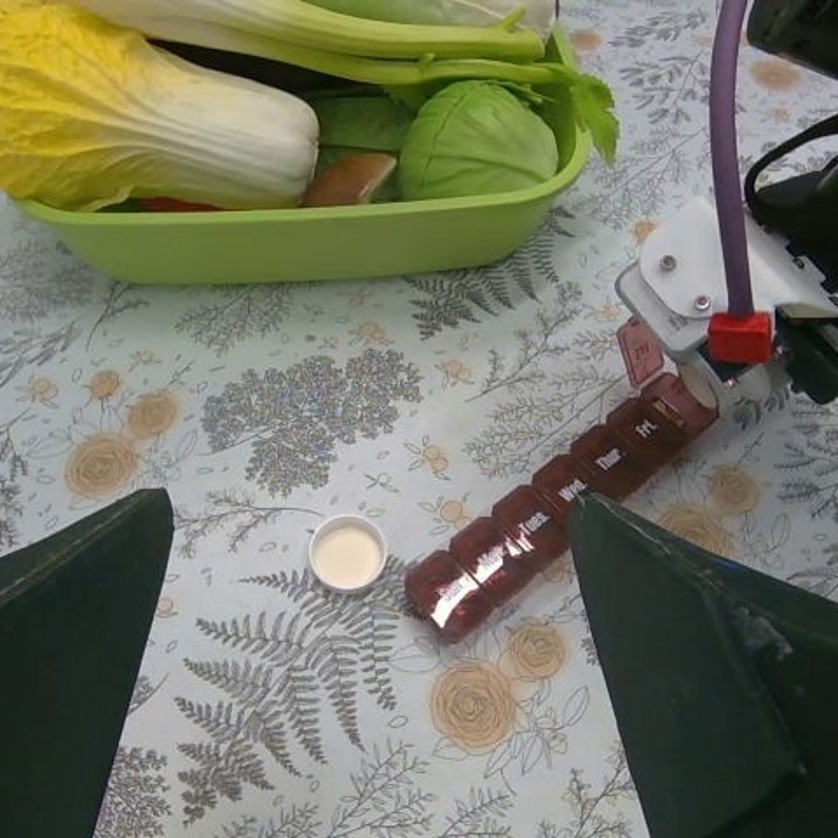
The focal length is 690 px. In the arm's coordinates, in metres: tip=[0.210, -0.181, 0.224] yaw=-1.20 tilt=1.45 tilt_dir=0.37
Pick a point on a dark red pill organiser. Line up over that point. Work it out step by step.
Dark red pill organiser: at (454, 589)
Spot straight below the gripper: (364, 697)
Error right in the image ≈ 0.042 m
Error up in the image ≈ 0.045 m
Image right, in the arm's axes = (cos(yaw), sin(yaw)) = (cos(-1.20), sin(-1.20)) = (0.362, -0.932)
Image up, in the arm's axes = (-sin(yaw), cos(yaw)) = (0.932, 0.362)
Move = error right * image right + error up * image up = 0.042 * (0.362, -0.932) + 0.045 * (0.932, 0.362) = (0.057, -0.023) m
Target = tip + move = (0.210, -0.181) + (0.057, -0.023) = (0.267, -0.204) m
Distance to move = sqrt(0.057^2 + (-0.023)^2) = 0.061 m
Lined up before the move (within 0.02 m)? 0.061 >= 0.02, so no
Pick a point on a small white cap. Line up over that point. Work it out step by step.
Small white cap: at (346, 545)
Spot straight below the gripper: (364, 697)
Error right in the image ≈ -0.010 m
Error up in the image ≈ 0.076 m
Image right, in the arm's axes = (cos(yaw), sin(yaw)) = (cos(-1.20), sin(-1.20)) = (0.362, -0.932)
Image up, in the arm's axes = (-sin(yaw), cos(yaw)) = (0.932, 0.362)
Move = error right * image right + error up * image up = -0.010 * (0.362, -0.932) + 0.076 * (0.932, 0.362) = (0.067, 0.037) m
Target = tip + move = (0.210, -0.181) + (0.067, 0.037) = (0.277, -0.144) m
Distance to move = sqrt(0.067^2 + 0.037^2) = 0.077 m
Lined up before the move (within 0.02 m)? 0.077 >= 0.02, so no
